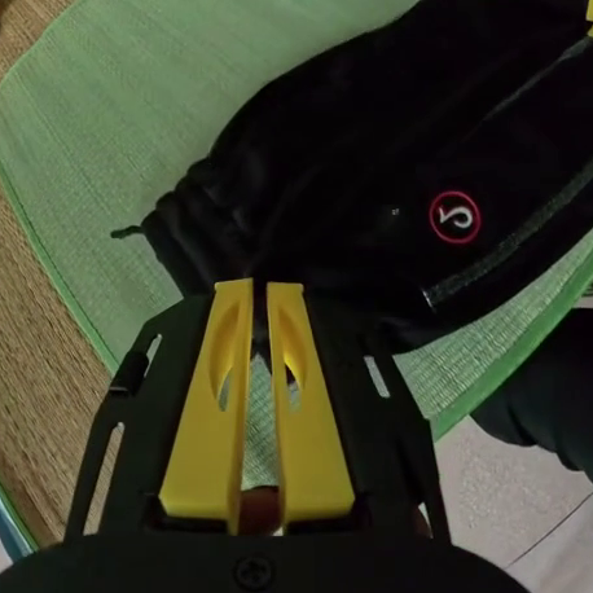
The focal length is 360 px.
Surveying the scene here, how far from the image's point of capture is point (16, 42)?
0.421 meters

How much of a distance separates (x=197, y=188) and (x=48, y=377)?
0.297 m

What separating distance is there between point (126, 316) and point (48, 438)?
20.3 centimetres

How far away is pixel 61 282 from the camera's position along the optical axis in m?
0.381

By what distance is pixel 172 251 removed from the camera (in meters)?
0.346

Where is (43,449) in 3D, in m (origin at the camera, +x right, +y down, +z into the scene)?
(-0.322, 0.200, 0.369)

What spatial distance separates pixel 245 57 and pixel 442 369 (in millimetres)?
411

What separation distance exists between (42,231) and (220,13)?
0.371 m

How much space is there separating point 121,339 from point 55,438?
0.556ft

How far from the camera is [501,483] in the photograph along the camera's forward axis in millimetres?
996

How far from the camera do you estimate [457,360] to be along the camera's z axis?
33.7cm

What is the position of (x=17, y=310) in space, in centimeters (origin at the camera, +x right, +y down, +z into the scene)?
(-36.6, 1.7, 38.7)

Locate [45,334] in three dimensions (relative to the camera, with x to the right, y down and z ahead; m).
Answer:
(-0.311, 0.048, 0.382)

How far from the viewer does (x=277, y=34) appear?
0.376 meters

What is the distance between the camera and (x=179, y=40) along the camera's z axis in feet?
1.273

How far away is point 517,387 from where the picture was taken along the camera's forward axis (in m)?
0.385

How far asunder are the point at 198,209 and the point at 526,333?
352 mm

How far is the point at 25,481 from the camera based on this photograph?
367 millimetres
